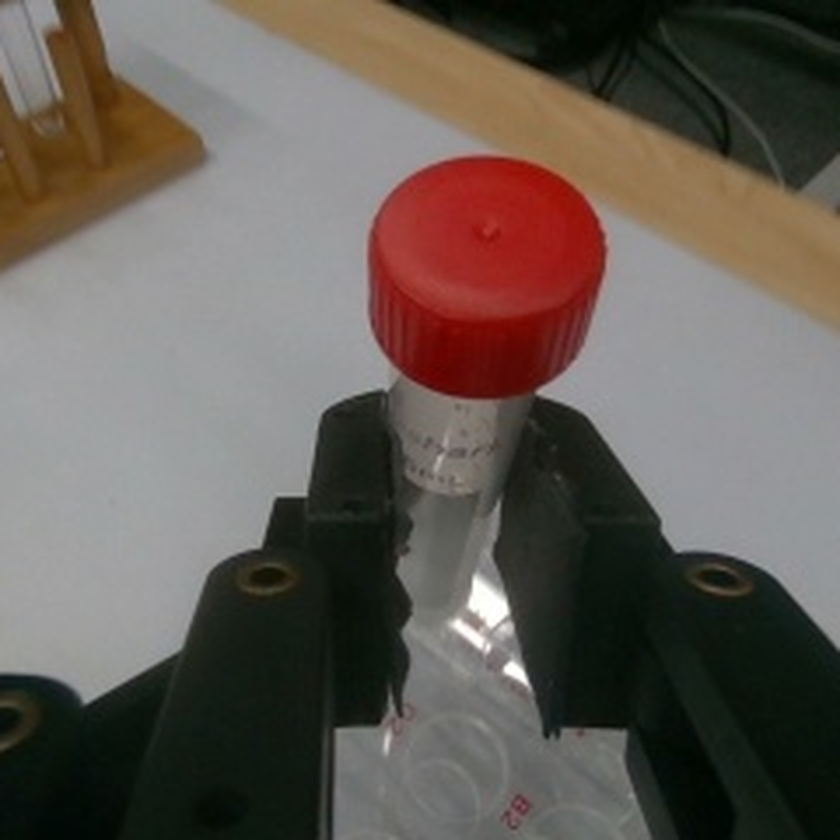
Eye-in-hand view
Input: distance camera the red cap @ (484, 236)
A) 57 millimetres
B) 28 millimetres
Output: A
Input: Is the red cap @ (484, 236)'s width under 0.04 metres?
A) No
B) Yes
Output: B
